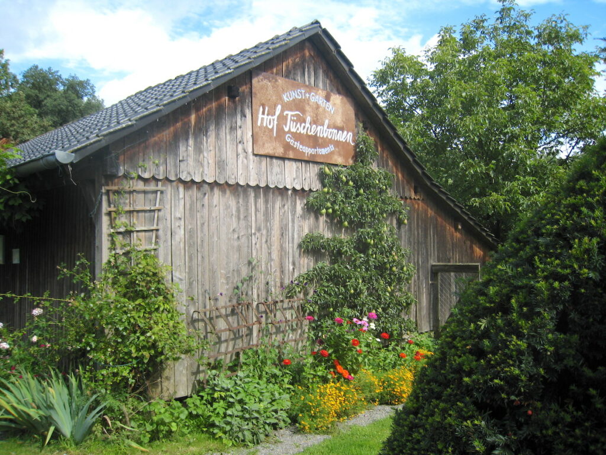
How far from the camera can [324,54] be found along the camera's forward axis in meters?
8.32

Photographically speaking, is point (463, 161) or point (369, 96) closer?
point (369, 96)

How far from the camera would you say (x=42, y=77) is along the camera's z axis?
30734 millimetres

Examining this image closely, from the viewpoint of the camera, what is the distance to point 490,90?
1478 centimetres

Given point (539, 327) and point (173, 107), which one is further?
point (173, 107)

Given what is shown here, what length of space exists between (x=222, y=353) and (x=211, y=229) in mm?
1593

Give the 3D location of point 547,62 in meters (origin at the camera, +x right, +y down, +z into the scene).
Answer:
(7.91, -5.32, 16.19)

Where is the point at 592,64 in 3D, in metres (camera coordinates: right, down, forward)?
(9.47, -5.32, 16.42)

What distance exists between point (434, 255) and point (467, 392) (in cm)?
766

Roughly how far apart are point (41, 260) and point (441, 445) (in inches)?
260

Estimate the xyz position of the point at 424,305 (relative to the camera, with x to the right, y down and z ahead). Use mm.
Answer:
(2384, 1525, 9820)

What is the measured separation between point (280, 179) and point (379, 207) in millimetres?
2127

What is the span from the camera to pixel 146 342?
519cm

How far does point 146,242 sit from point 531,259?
171 inches

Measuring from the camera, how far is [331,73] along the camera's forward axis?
333 inches

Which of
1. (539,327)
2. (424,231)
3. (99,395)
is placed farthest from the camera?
(424,231)

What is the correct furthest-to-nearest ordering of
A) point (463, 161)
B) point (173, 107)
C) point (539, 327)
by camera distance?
point (463, 161) > point (173, 107) > point (539, 327)

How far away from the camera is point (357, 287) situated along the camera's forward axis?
8.10 meters

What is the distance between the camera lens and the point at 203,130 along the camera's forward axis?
6.53m

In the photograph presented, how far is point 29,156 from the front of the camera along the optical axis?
24.9 feet

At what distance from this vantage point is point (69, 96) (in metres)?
30.1

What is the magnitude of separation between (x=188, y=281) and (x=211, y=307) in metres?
0.48

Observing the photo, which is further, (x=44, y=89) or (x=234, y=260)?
(x=44, y=89)
